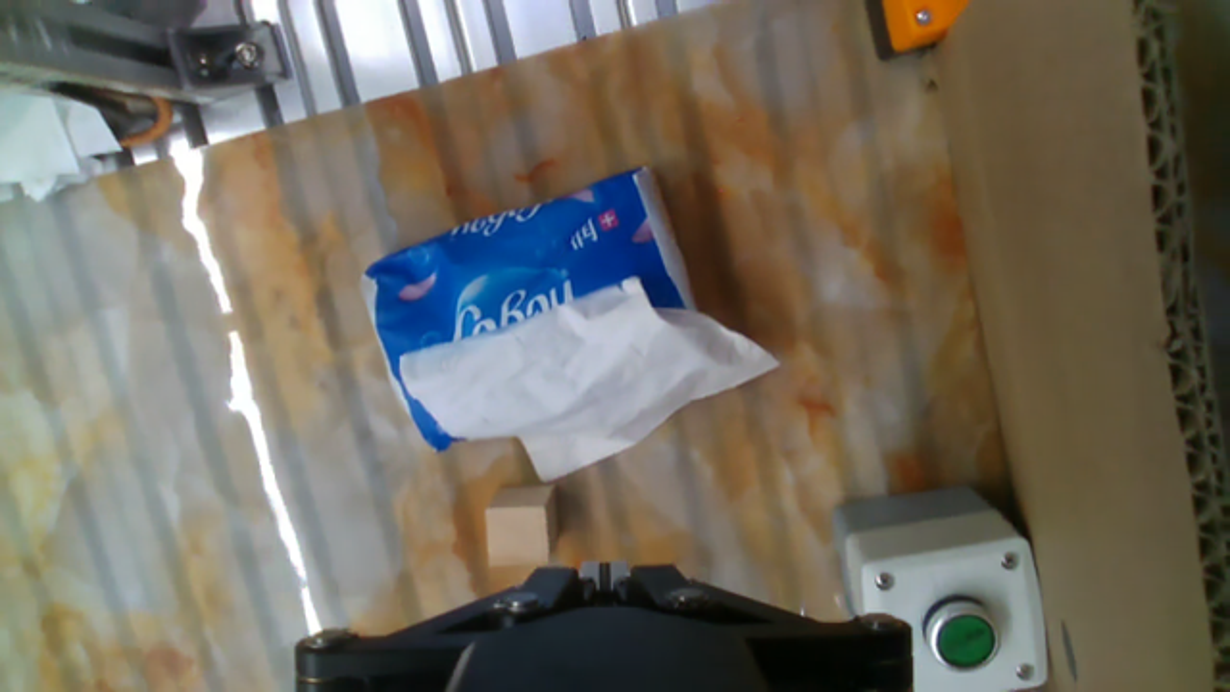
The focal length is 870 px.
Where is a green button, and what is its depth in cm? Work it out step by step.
Position in the image: (967, 633)
Endpoints: (936, 642), (994, 642)
Span in the image = 994 − 936 = 58 px
Physical span ≈ 2.3 cm
Depth = focal length × physical span / span in the image = 870 × 2.3 / 58 = 34.5 cm
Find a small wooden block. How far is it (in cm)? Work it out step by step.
Position in the image: (519, 510)
Endpoints: (519, 488), (523, 565)
Span in the image = √((523 − 519)² + (565 − 488)²) = 77 px
Physical span ≈ 3.8 cm
Depth = focal length × physical span / span in the image = 870 × 3.8 / 77 = 42.9 cm
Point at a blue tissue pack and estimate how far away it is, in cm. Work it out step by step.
Position in the image: (527, 258)
Endpoints: (389, 363), (672, 243)
Span in the image = √((672 − 389)² + (363 − 243)²) = 307 px
Physical span ≈ 13.9 cm
Depth = focal length × physical span / span in the image = 870 × 13.9 / 307 = 39.4 cm
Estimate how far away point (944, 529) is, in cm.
39.0
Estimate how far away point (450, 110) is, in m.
0.42
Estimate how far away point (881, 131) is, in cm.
41.3
